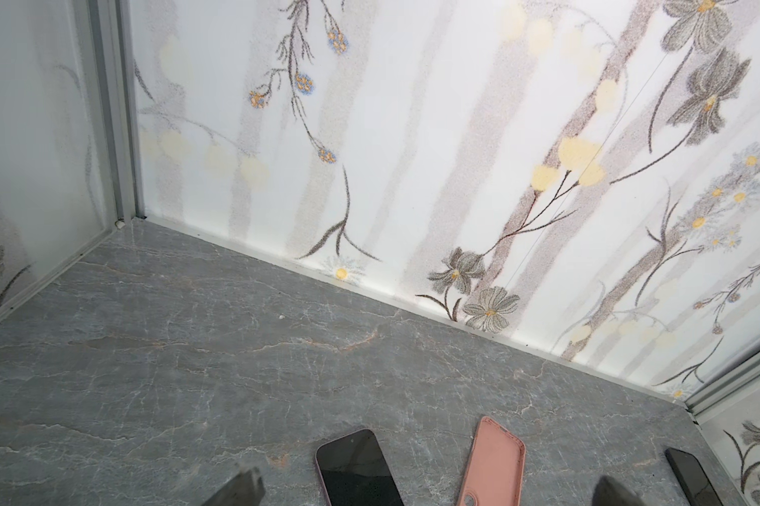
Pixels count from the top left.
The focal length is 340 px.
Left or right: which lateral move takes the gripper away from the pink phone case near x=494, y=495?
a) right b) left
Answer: b) left
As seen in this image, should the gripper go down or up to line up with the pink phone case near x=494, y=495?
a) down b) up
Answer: a) down
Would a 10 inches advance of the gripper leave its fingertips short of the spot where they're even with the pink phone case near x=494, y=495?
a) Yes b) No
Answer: b) No
